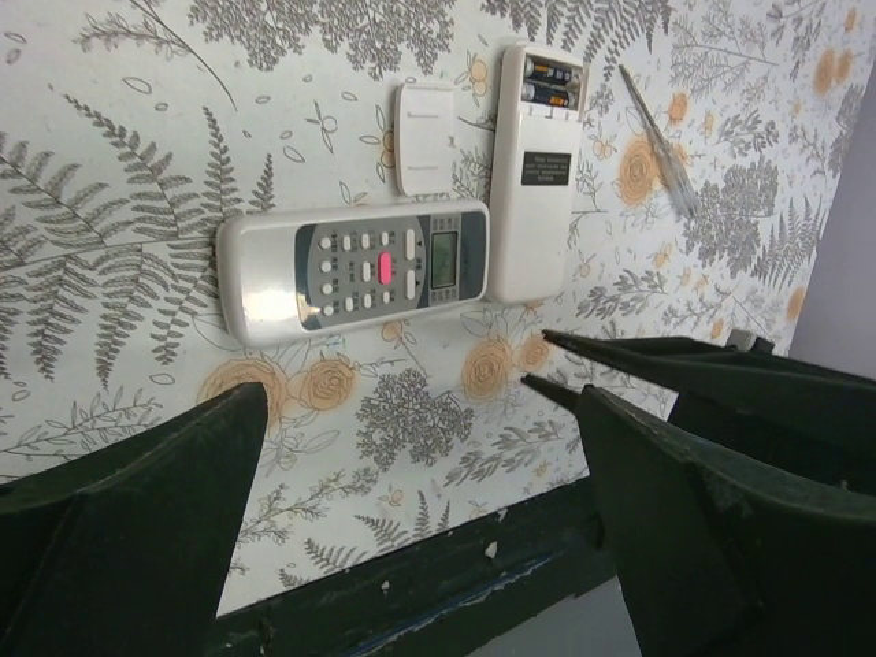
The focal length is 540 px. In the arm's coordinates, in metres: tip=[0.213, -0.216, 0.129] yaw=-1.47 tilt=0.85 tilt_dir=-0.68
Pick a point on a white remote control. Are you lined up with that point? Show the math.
White remote control: at (303, 274)
Spot straight below the gripper: (279, 321)
Error right in the picture ≈ 0.011 m
Error up in the picture ≈ 0.018 m
Picture right, in the arm's axes = (cos(yaw), sin(yaw)) = (cos(-1.47), sin(-1.47)) = (0.101, -0.995)
Picture up, in the arm's axes = (-sin(yaw), cos(yaw)) = (0.995, 0.101)
Move = error right × picture right + error up × picture up = 0.011 × (0.101, -0.995) + 0.018 × (0.995, 0.101) = (0.019, -0.009) m
Target = tip + move = (0.213, -0.216) + (0.019, -0.009) = (0.232, -0.225) m
Distance to move = √(0.019² + (-0.009)²) = 0.021 m
Lined up (within 0.02 m)? 0.021 ≥ 0.02, so no
